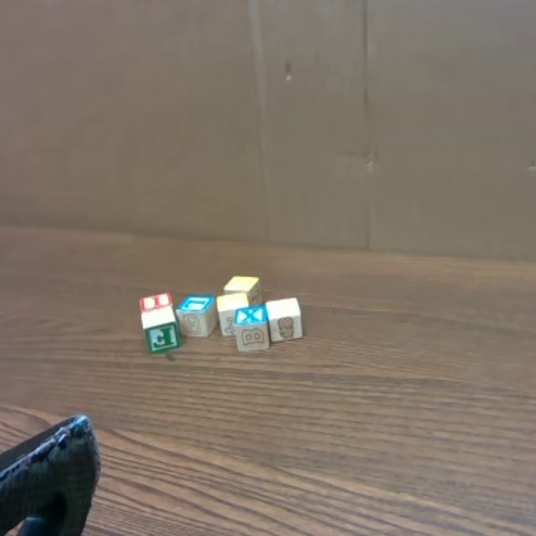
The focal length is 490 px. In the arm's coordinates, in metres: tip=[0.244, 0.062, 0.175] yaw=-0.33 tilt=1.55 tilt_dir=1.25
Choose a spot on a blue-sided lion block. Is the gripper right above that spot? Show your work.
Blue-sided lion block: at (250, 320)
Going straight down, the gripper lands: below the picture
Offset right in the picture ≈ -0.083 m
Offset up in the picture ≈ 0.312 m
Picture right, in the arm's axes = (cos(yaw), sin(yaw)) = (cos(-0.33), sin(-0.33)) = (0.946, -0.324)
Picture up, in the arm's axes = (-sin(yaw), cos(yaw)) = (0.324, 0.946)
Move = offset right * picture right + offset up * picture up = -0.083 * (0.946, -0.324) + 0.312 * (0.324, 0.946) = (0.023, 0.322) m
New position = tip + move = (0.244, 0.062) + (0.023, 0.322) = (0.267, 0.384) m
Distance to move = sqrt(0.023^2 + 0.322^2) = 0.323 m
Lined up (within 0.02 m)? 0.323 >= 0.02, so no
